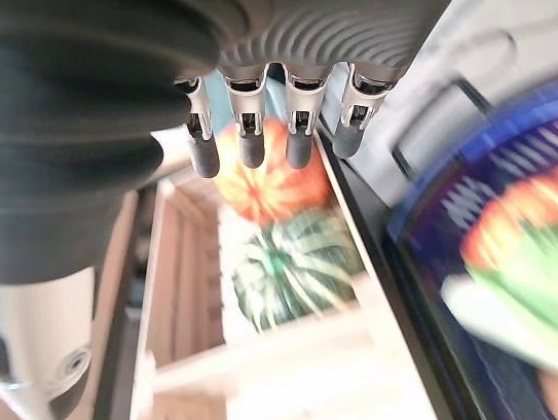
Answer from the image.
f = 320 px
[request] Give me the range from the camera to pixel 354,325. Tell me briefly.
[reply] Looking through the camera, pixel 354,325 is about 0.416 metres away.
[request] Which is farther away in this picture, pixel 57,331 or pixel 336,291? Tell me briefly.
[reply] As for pixel 57,331 and pixel 336,291, the farther away is pixel 336,291.
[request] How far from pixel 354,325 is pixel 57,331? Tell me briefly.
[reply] Pixel 57,331 and pixel 354,325 are 0.399 metres apart.
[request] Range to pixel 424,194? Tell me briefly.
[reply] Looking through the camera, pixel 424,194 is about 0.528 metres away.
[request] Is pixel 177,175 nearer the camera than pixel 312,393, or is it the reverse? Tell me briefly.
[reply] The nearer to the camera, of pixel 177,175 and pixel 312,393, is pixel 312,393.
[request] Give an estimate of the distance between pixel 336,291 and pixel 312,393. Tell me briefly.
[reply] In the real scene, pixel 336,291 and pixel 312,393 are separated by 0.199 metres, point to point.
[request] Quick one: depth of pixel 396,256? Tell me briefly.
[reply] From the lens, pixel 396,256 is about 0.513 metres away.
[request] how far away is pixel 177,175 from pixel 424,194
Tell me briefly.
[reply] The 3D distance between pixel 424,194 and pixel 177,175 comes to 0.548 metres.
